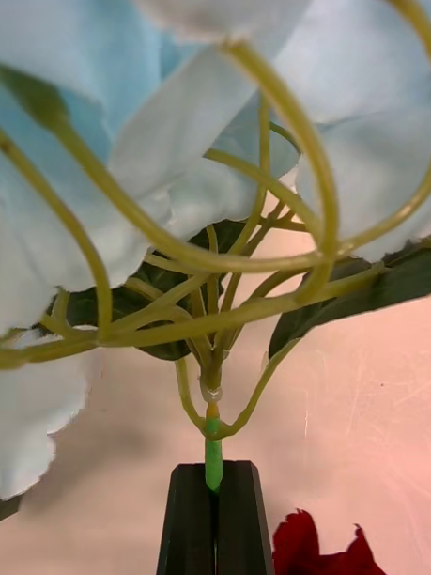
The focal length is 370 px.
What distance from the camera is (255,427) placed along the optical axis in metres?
0.173

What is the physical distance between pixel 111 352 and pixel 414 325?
0.450 feet

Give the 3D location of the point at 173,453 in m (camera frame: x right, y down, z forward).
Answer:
(-0.020, 0.081, 0.178)

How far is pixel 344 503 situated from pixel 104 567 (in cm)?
12.8

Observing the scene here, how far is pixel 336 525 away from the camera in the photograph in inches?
6.93

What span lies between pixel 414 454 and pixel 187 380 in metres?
0.109

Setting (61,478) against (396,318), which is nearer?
(396,318)

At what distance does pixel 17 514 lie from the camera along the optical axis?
0.189 m

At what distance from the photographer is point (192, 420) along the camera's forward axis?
6.80 inches

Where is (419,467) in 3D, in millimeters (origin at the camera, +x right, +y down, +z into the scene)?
(93, 83, 169)

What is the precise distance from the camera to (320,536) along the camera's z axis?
177 mm

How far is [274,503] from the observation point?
177 mm

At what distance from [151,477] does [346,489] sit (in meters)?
0.093

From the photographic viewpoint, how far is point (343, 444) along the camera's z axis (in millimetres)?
171

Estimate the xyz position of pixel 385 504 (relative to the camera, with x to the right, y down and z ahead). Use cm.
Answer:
(8.0, 10.2, 17.3)

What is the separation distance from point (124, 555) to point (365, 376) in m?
0.153

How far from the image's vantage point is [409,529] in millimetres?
173

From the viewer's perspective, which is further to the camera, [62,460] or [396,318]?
[62,460]

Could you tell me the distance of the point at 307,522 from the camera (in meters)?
0.176

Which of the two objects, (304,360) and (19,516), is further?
(19,516)

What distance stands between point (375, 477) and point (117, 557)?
0.136 meters
